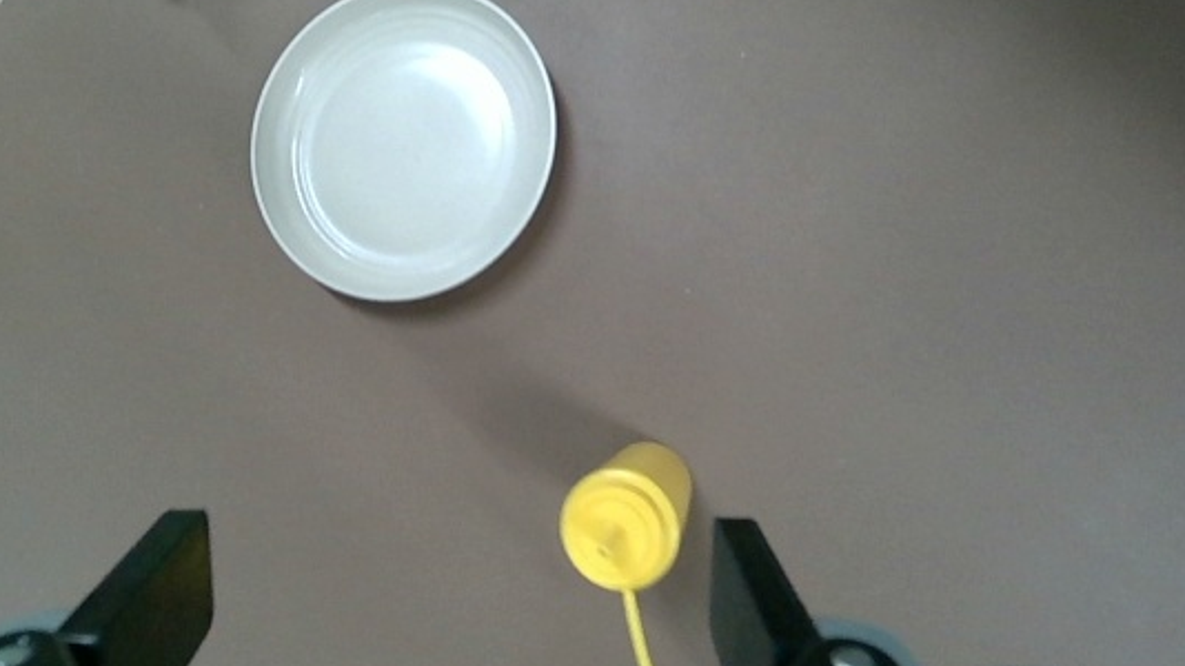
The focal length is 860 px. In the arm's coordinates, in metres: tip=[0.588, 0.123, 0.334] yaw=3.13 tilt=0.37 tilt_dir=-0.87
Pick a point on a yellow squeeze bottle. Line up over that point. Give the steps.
Yellow squeeze bottle: at (624, 513)
Where the gripper would land: (648, 420)
Error right in the image ≈ 0.004 m
Error up in the image ≈ -0.027 m
Image right, in the arm's axes = (cos(yaw), sin(yaw)) = (cos(3.13), sin(3.13)) = (-1.000, 0.012)
Image up, in the arm's axes = (-sin(yaw), cos(yaw)) = (-0.012, -1.000)
Move = error right × image right + error up × image up = 0.004 × (-1.000, 0.012) + (-0.027) × (-0.012, -1.000) = (-0.004, 0.027) m
New position = tip + move = (0.588, 0.123) + (-0.004, 0.027) = (0.584, 0.150) m
Distance to move = √((-0.004)² + 0.027²) = 0.027 m
Lined up before the move (within 0.02 m)? 0.027 ≥ 0.02, so no
